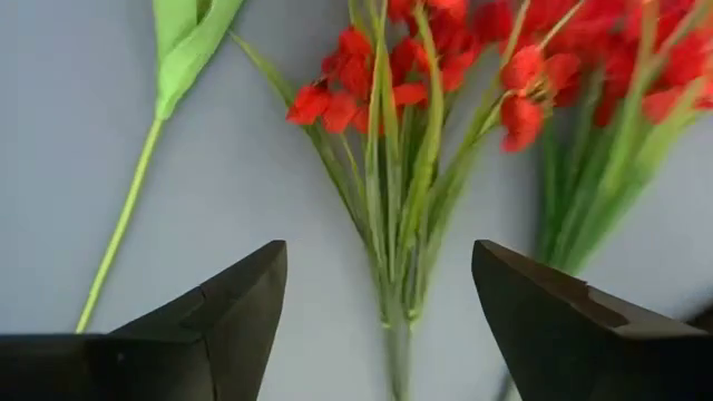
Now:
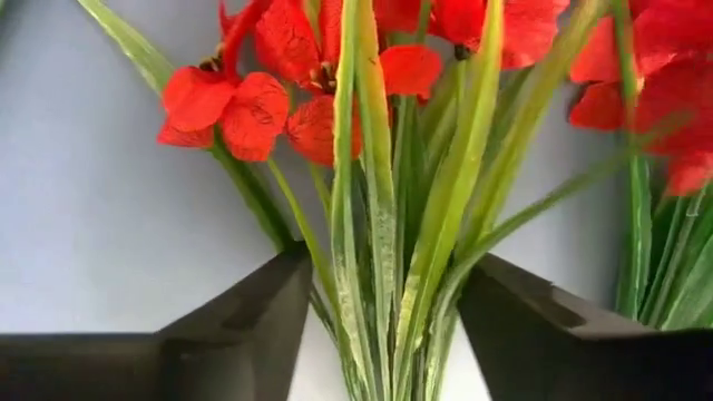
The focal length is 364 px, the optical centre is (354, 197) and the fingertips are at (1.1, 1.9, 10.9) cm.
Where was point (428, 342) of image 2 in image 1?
[419, 242]
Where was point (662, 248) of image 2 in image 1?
[562, 200]
